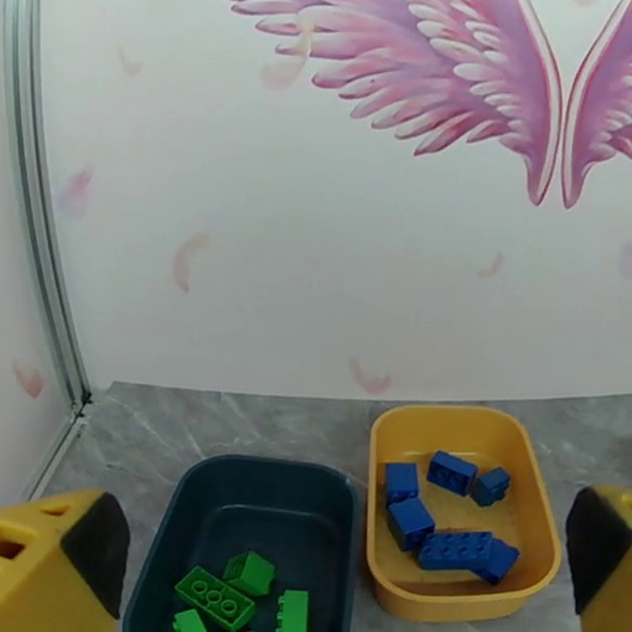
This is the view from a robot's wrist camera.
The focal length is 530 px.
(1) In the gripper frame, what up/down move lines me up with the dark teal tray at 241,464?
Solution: Down: 29.1 cm.
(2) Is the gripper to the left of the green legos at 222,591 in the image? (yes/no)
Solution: No.
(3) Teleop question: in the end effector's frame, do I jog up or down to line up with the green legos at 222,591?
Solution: Down.
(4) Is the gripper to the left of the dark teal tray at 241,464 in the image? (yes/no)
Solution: No.
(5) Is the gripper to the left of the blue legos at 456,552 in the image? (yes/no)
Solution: Yes.
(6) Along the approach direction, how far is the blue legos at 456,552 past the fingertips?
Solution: 18.0 cm.
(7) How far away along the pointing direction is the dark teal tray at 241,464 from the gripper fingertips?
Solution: 26.5 cm.
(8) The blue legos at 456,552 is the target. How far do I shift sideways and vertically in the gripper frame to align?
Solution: Right: 9.1 cm / down: 32.0 cm.
